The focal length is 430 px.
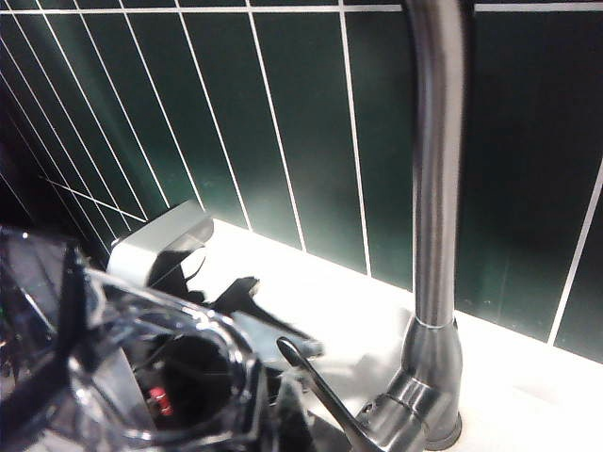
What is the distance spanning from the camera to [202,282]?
515mm

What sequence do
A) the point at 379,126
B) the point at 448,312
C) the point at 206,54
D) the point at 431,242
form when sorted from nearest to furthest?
the point at 431,242, the point at 448,312, the point at 379,126, the point at 206,54

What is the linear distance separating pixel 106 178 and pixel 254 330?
46.2 cm

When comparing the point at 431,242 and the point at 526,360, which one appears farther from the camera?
the point at 526,360

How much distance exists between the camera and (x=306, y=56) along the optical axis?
11.78 inches

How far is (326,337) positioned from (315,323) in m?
0.02

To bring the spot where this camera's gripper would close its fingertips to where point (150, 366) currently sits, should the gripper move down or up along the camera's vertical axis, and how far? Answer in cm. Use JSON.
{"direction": "down", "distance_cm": 4.4}

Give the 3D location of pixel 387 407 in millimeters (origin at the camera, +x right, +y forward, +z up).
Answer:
(51, 274, -116)

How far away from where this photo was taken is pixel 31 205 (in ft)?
2.87

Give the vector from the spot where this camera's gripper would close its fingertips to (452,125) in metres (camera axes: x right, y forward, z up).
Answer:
(0.068, 0.078, 0.077)

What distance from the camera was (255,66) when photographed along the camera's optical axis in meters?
0.33

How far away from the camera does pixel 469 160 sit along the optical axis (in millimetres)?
273

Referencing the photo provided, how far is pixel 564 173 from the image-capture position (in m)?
0.24

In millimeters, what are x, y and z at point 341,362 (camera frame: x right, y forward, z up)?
(33, 409, -131)

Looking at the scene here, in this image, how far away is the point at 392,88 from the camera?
0.27 metres

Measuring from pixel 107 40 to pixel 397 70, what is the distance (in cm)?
31.7

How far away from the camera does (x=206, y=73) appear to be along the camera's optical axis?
0.37m

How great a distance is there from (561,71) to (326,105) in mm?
151

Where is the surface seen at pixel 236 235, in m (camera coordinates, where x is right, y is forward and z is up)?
(-0.083, 0.506, -0.013)

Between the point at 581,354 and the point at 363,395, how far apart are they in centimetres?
17.4

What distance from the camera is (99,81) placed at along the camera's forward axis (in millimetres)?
490

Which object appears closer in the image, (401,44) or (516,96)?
(516,96)

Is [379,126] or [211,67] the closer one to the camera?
[379,126]

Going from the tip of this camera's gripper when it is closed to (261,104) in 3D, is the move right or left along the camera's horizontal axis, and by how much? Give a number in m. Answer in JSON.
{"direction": "left", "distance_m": 0.029}

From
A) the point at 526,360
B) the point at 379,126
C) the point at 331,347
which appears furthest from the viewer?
the point at 331,347

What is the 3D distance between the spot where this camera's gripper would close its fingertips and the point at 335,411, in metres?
0.19

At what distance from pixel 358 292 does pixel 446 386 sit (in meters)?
0.15
